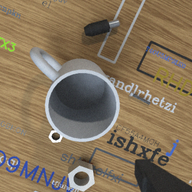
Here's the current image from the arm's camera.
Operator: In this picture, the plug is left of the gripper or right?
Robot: Relative to my fingers, the plug is on my right.
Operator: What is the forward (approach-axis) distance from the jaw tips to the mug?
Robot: Measured along the approach axis, the fingertips are short of the mug by 8.2 inches.
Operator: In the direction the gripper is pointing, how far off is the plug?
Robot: Ignoring sideways offset, the plug is ahead of the fingertips along the gripper's pointing direction by 7.8 inches.
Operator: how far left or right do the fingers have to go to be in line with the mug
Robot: The side-to-side move that centers the gripper on the mug is 0.3 inches right.
